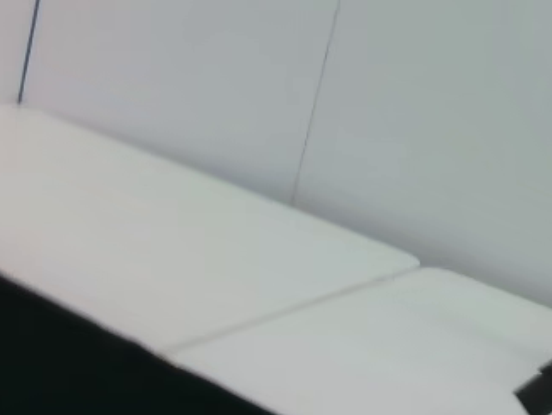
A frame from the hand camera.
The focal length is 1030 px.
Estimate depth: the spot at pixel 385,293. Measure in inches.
33.6
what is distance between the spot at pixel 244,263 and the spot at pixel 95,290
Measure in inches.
6.3
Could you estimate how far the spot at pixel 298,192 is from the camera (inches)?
41.1
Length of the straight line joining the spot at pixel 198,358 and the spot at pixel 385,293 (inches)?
9.6
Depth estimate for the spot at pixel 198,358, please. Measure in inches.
25.7
